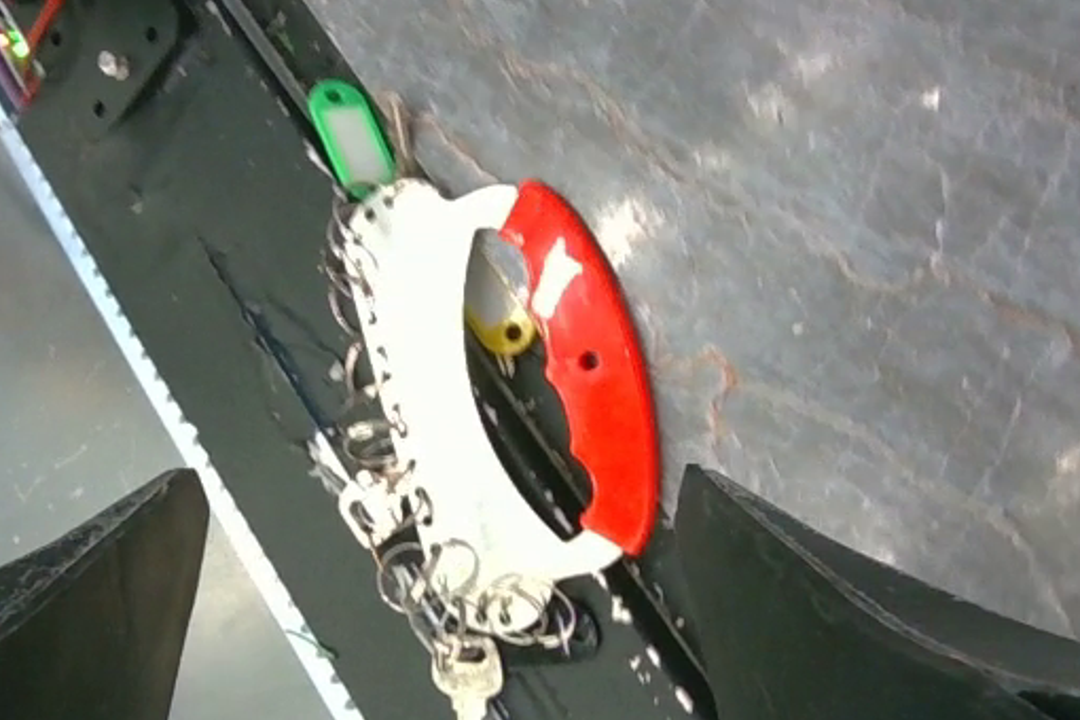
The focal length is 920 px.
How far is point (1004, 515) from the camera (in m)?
0.231
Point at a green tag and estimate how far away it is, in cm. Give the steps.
Position in the image: (346, 121)
Edge pixels: (327, 78), (373, 188)
Span in the image = sqrt((373 - 327)^2 + (188 - 78)^2) = 119 px
Actual span: about 4.4 cm
Depth = focal length * actual span / span in the image = 920 * 4.4 / 119 = 34.0 cm
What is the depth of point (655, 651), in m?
0.281
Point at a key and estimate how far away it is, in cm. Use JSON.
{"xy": [464, 661], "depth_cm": 30.7}
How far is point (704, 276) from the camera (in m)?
0.263
